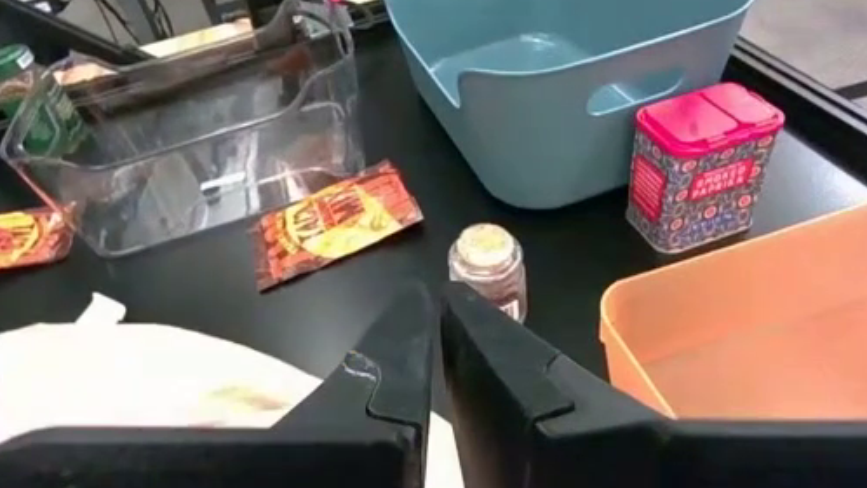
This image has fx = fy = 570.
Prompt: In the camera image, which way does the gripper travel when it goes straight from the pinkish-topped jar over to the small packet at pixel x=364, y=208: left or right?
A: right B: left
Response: B

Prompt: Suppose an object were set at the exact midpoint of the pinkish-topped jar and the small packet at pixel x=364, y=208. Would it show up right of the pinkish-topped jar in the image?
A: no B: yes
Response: A

